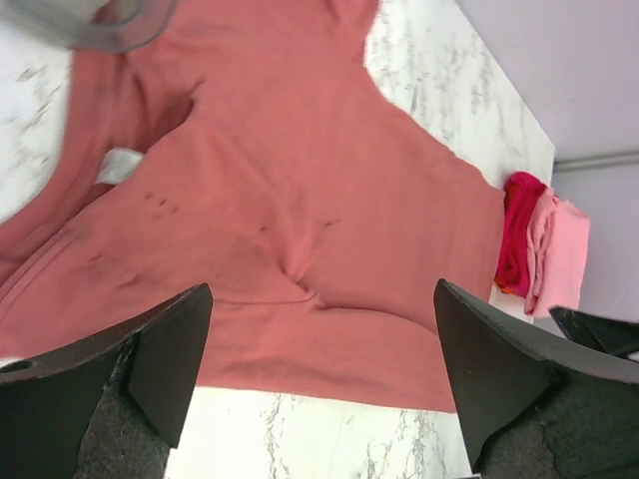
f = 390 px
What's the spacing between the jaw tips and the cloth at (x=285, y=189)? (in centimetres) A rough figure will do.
~24 cm
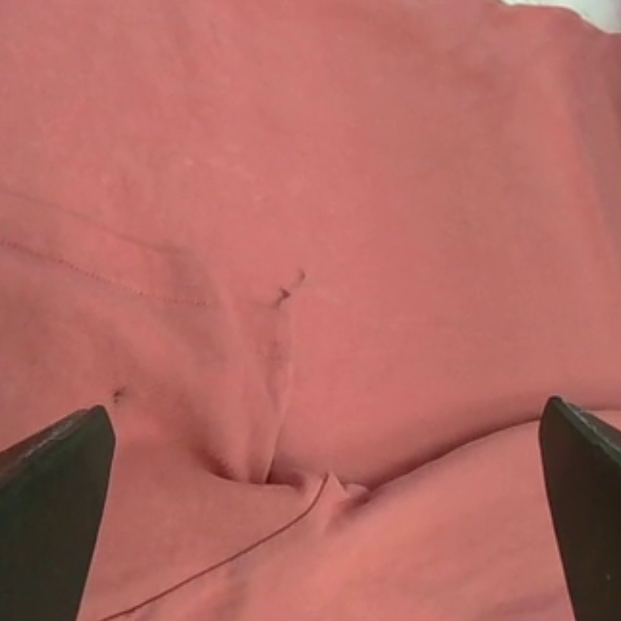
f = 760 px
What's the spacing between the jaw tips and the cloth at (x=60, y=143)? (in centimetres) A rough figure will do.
~18 cm
